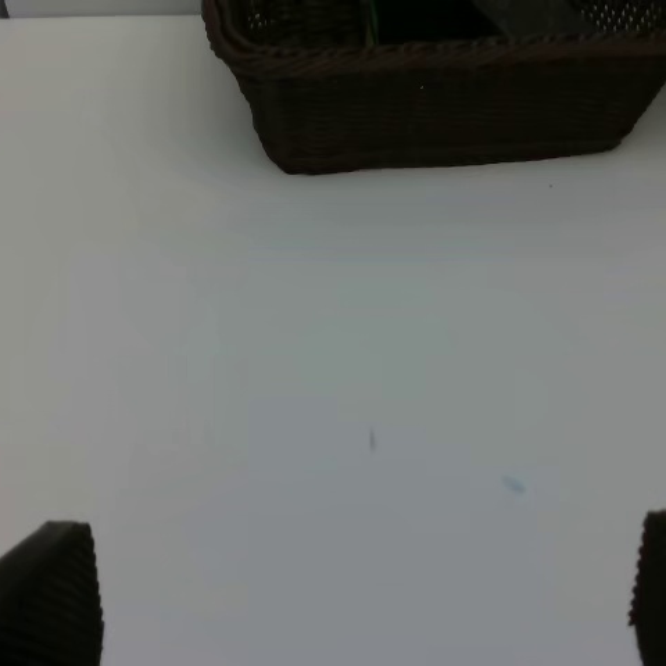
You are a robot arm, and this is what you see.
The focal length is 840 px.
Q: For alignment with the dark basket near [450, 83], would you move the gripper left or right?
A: right
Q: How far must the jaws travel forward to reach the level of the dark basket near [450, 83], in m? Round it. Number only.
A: 0.39
